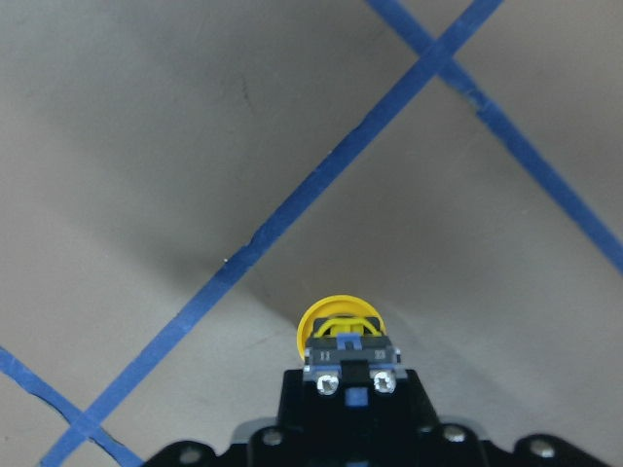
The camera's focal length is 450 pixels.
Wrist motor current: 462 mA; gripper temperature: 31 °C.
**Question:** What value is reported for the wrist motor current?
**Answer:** 462 mA

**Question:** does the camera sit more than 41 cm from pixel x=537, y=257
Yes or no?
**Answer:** No

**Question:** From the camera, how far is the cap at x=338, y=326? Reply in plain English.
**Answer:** 17.4 cm from the camera.

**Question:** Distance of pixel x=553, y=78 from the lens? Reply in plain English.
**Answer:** I'd estimate 20.8 cm.

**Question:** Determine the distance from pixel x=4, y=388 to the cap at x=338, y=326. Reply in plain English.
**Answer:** About 17.2 cm, straight-line.

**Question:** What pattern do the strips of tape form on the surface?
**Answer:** They form straight lines that cross one another.

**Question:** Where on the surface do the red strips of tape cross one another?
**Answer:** The strips are blue, not red.

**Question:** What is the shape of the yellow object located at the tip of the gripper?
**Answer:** Round

